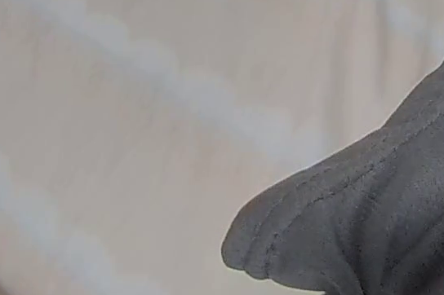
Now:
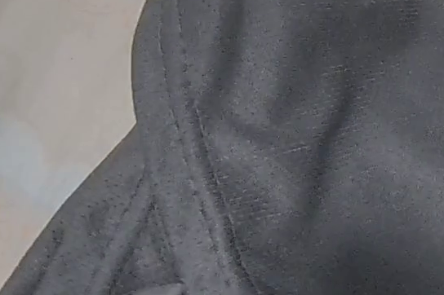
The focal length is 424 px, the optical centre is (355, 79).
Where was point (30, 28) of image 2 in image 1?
out of view
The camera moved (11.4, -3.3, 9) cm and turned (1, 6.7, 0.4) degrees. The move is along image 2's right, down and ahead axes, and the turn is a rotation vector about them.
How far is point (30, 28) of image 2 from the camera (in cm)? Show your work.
In image 1: out of view, so can't triangulate
Estimated depth ≈ 11.6 cm
